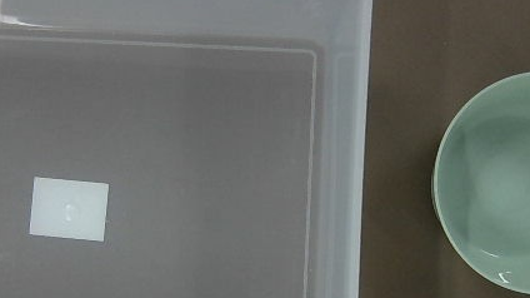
0.02 m wide hole, the frosted white box at x=68, y=208 pass or not
=> no
